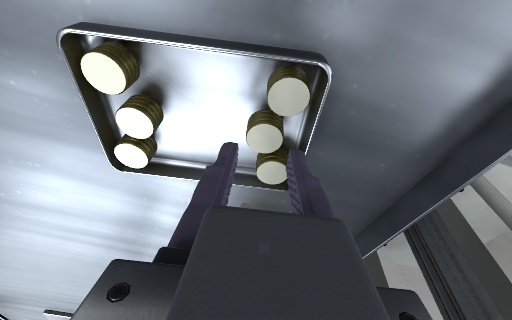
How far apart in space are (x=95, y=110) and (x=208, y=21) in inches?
4.32

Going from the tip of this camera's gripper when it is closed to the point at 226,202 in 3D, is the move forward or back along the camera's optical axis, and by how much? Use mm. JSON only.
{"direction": "back", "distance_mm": 49}

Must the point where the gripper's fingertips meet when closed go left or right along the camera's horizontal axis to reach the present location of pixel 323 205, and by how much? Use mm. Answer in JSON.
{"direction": "right", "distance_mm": 26}

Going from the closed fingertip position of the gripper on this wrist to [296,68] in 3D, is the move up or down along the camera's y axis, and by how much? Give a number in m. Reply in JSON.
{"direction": "up", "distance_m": 0.058}

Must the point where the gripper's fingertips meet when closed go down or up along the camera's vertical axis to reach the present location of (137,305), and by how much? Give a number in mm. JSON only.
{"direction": "down", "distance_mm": 34}

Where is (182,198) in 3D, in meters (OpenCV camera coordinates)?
(-0.085, 0.044, 0.267)

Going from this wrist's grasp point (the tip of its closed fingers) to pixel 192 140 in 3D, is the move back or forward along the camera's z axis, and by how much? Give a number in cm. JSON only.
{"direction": "forward", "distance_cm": 3.8}

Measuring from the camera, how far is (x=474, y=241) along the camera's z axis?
44.6 cm

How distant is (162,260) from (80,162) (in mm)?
229

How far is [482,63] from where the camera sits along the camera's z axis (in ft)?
0.499

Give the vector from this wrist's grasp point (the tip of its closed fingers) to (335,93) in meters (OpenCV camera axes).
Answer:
(0.054, -0.047, 0.004)

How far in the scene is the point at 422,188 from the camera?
21.9cm

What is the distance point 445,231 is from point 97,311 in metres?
0.577

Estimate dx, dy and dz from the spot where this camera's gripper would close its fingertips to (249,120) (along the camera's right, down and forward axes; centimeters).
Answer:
(-1.0, -2.8, 1.2)

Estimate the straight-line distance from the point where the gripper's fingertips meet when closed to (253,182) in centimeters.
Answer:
5.5

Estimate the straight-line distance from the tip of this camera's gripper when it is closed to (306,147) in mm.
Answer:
37

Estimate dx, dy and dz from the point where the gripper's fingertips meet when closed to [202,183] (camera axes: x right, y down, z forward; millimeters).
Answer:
(-31, 14, -55)

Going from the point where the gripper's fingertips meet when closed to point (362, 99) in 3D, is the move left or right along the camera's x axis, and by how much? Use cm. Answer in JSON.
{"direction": "right", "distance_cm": 7.5}

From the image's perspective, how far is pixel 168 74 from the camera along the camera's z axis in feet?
0.550

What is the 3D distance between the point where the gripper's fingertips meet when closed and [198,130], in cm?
6.6
